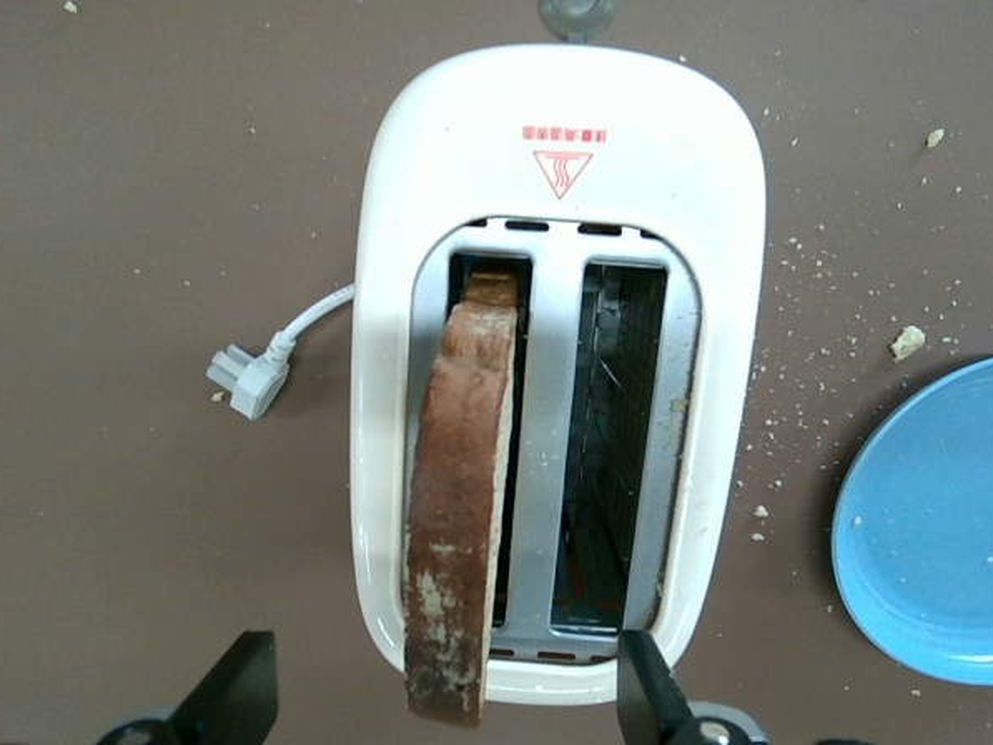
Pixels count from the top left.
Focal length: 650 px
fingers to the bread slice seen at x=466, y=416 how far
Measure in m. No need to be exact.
0.06 m
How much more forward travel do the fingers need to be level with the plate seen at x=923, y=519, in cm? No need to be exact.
20 cm
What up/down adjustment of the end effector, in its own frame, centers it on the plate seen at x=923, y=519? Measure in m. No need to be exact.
Down 0.02 m
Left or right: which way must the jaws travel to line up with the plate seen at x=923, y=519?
Right
